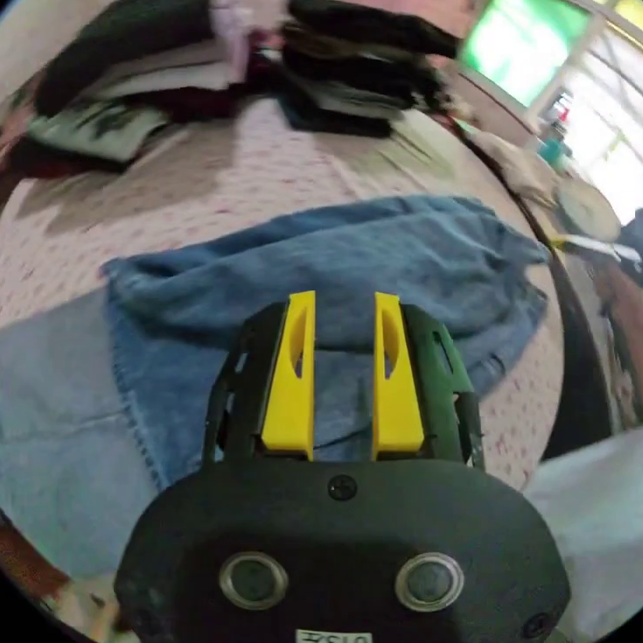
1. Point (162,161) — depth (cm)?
31.7cm.
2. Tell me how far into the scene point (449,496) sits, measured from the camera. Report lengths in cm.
4.4cm.
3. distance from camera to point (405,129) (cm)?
55.3cm.
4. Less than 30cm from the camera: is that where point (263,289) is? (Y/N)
Y.
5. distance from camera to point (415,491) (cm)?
4.6cm.
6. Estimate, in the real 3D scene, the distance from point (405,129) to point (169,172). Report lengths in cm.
63.8cm.
